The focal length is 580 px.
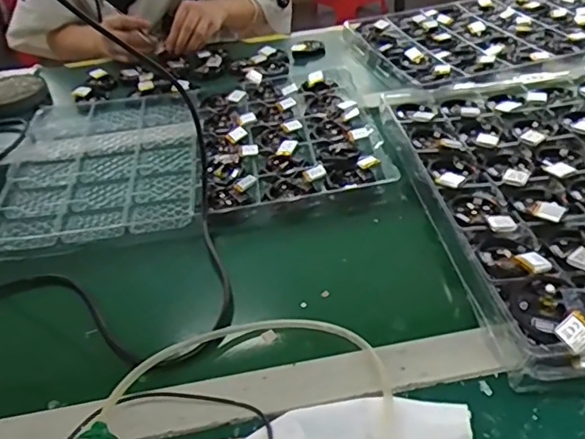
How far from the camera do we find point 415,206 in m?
0.613

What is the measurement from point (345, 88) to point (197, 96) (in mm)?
209

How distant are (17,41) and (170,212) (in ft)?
2.201

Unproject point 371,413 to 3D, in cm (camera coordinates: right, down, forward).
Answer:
(5.5, 13.3, 39.9)

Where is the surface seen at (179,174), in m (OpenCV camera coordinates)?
(-0.133, -0.053, 0.691)

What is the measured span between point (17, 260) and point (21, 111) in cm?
33.1

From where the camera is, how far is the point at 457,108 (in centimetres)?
69.2

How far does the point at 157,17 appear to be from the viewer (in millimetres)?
1048

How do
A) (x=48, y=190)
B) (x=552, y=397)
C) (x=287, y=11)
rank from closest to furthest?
(x=552, y=397) < (x=48, y=190) < (x=287, y=11)

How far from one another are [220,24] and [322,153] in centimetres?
49.1

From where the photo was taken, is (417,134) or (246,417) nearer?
(246,417)

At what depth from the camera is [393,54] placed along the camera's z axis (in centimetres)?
88.4

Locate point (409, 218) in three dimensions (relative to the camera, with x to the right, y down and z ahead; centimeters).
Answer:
(12.2, -0.1, 60.1)

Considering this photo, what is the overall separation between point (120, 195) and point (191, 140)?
0.122m

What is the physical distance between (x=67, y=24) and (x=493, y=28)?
74.0cm

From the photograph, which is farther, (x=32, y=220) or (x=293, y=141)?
(x=293, y=141)

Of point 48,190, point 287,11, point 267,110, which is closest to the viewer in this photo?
point 48,190

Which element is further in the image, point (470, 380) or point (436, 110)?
point (436, 110)

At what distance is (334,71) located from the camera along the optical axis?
85.7 cm

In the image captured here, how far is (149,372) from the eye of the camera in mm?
450

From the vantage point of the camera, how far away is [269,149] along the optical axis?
71.0cm

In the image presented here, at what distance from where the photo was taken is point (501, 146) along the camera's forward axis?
62.0 centimetres

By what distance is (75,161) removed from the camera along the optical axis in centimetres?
72.4
